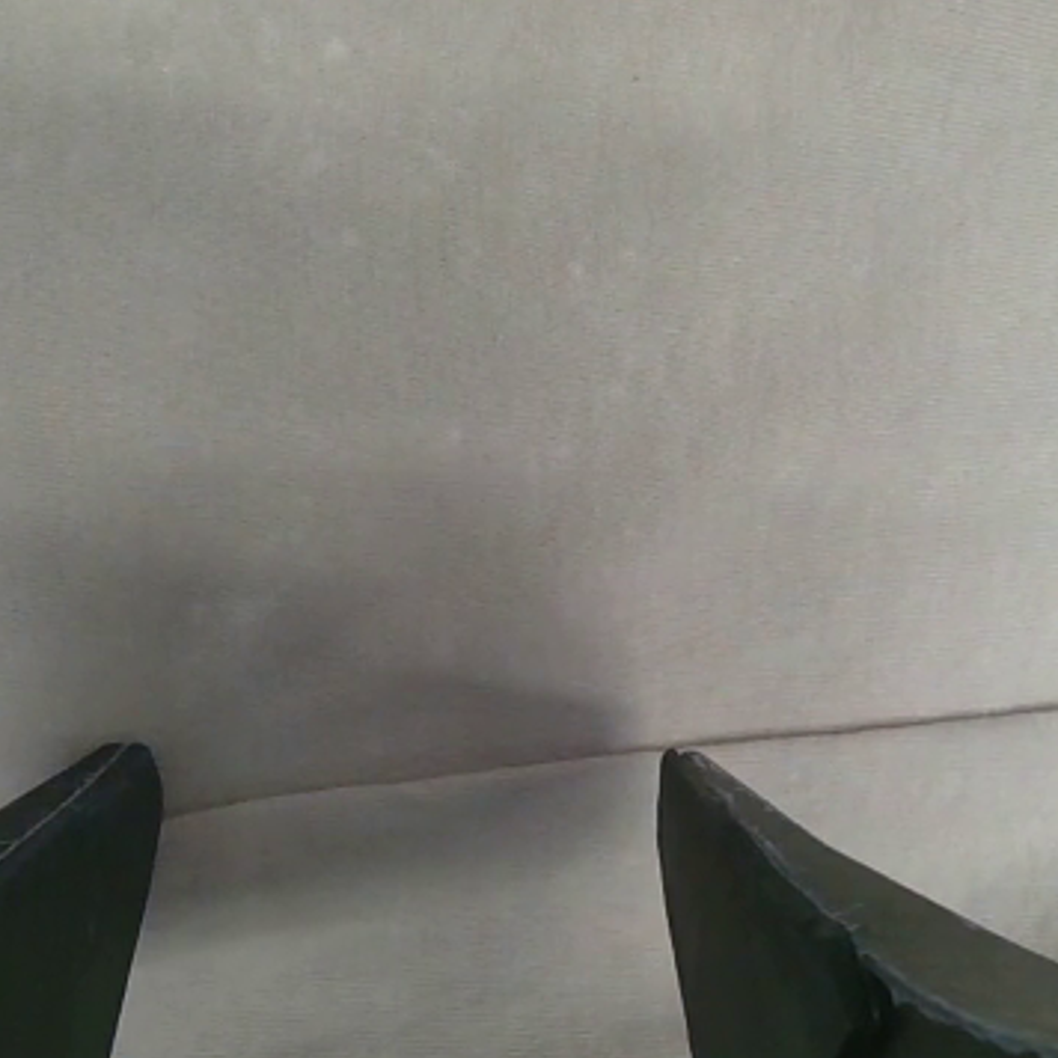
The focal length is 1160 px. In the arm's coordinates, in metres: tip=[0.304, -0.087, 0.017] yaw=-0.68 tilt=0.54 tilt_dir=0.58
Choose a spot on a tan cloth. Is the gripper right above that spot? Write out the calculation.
Tan cloth: at (384, 337)
Going straight down, the gripper lands at: (395, 746)
Error right in the image ≈ -0.001 m
Error up in the image ≈ 0.055 m
Image right, in the arm's axes = (cos(yaw), sin(yaw)) = (cos(-0.68), sin(-0.68)) = (0.778, -0.629)
Image up, in the arm's axes = (-sin(yaw), cos(yaw)) = (0.629, 0.778)
Move = error right × image right + error up × image up = -0.001 × (0.778, -0.629) + 0.055 × (0.629, 0.778) = (0.034, 0.043) m
Goal = tip + move = (0.304, -0.087) + (0.034, 0.043) = (0.338, -0.044) m
Length of the move = √(0.034² + 0.043²) = 0.055 m
Lined up (within 0.02 m)? 0.055 ≥ 0.02, so no
